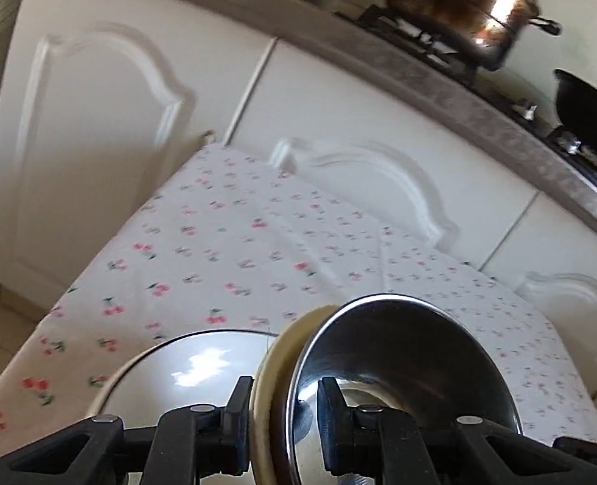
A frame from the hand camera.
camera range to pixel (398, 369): 0.17 meters
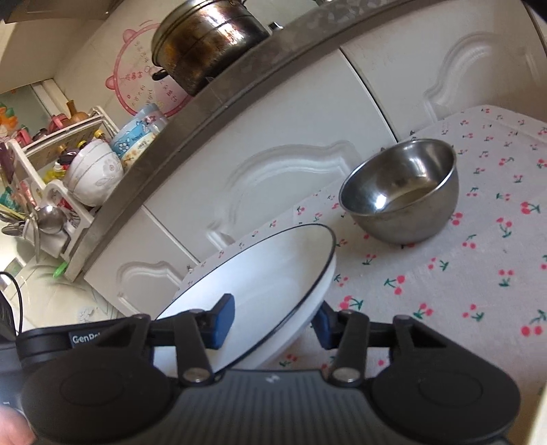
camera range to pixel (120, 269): 0.50 meters
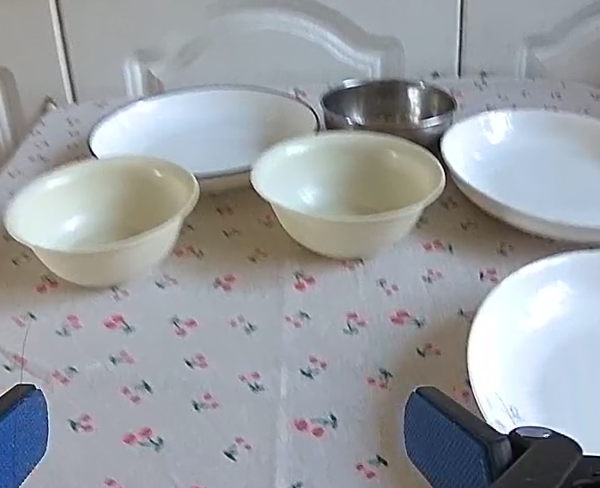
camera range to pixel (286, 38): 0.60 meters
